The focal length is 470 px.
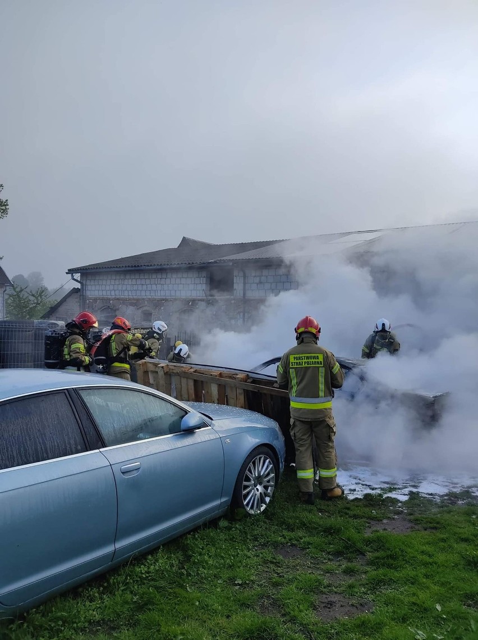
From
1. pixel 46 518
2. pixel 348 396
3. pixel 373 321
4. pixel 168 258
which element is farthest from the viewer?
pixel 168 258

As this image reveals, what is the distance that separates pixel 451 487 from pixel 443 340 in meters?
4.94

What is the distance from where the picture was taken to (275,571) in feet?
11.4

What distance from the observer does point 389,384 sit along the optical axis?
21.0 ft

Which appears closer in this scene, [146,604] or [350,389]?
[146,604]

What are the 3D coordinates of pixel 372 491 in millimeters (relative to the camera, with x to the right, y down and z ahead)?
(1462, 1876, 5176)

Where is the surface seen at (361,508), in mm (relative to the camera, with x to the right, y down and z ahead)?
(1203, 1852, 4668)

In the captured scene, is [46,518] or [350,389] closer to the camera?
[46,518]

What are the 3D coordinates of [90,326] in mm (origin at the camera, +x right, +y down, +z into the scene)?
(-2161, 90, 6871)

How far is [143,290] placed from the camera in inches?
862

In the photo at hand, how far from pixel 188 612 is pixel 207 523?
1.14 m

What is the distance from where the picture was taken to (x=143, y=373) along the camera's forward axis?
287 inches

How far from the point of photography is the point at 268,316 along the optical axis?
15.3 metres

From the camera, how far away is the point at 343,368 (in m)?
6.87

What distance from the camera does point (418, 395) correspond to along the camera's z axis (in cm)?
611

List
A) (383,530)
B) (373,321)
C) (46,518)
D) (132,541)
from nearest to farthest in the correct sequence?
(46,518)
(132,541)
(383,530)
(373,321)

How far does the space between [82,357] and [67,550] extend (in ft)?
13.8

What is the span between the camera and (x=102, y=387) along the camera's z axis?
332 centimetres

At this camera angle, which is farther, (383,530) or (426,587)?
(383,530)

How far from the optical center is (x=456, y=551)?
3699mm

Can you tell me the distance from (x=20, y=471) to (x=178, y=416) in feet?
4.75

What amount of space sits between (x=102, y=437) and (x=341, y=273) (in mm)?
11012

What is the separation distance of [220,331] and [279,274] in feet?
9.92
